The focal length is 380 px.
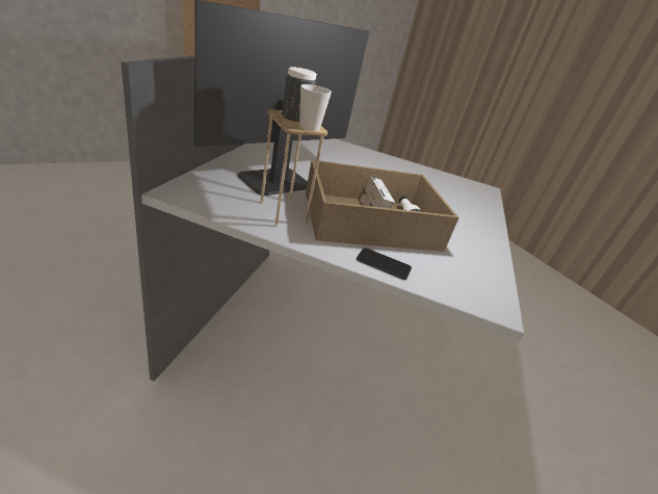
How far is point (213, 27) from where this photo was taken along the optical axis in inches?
37.25

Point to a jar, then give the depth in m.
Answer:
(294,91), 0.957 m

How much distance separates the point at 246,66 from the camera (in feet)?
3.45

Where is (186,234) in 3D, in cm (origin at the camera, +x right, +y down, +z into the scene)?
(-51.9, -4.5, 139.0)

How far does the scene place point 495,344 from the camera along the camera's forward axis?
2.11 metres

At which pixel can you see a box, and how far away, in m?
(376, 195), 1.207 m

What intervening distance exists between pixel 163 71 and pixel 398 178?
0.78 m

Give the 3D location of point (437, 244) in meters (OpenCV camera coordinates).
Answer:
(0.323, -0.006, 1.142)

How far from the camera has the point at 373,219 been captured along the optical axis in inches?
41.67

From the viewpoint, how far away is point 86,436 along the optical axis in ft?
4.30

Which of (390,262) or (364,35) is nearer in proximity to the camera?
(390,262)

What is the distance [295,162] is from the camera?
1.16 m

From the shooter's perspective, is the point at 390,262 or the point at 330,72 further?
the point at 330,72

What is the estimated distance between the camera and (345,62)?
1.25m

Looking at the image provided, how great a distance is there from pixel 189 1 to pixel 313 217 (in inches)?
80.82

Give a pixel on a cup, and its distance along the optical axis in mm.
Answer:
(313, 106), 918 mm

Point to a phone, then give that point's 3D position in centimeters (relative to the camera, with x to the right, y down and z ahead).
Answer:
(384,263), at (14.8, 4.5, 102.6)

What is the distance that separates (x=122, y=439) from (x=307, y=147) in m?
1.33

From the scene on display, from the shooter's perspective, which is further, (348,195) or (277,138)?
(348,195)

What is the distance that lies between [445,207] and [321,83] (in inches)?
22.05

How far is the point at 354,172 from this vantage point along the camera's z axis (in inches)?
50.65
